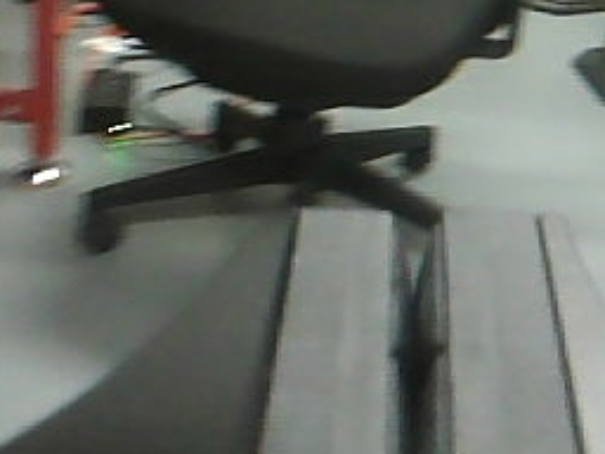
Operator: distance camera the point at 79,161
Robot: approximately 1.934m
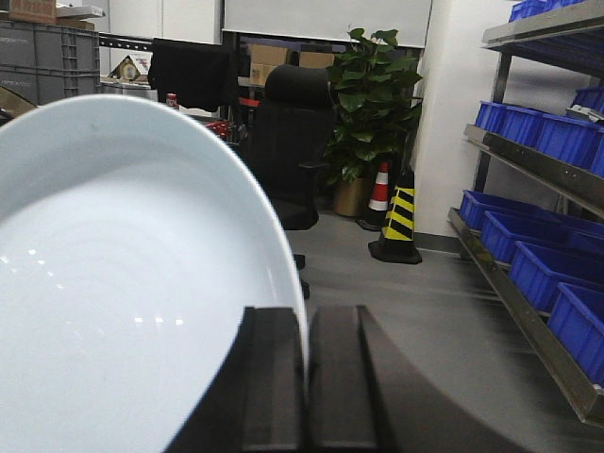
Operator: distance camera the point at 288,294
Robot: approximately 0.135m
